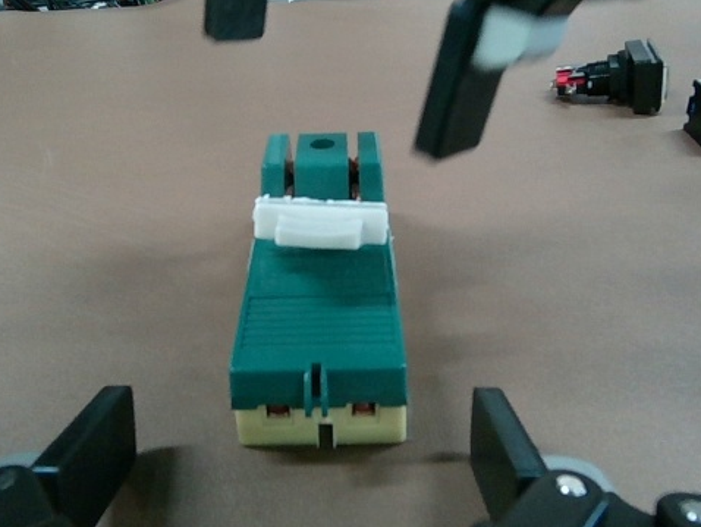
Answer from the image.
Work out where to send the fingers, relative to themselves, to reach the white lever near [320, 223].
Right: 6 millimetres, then up: 58 millimetres, then back: 4 millimetres.
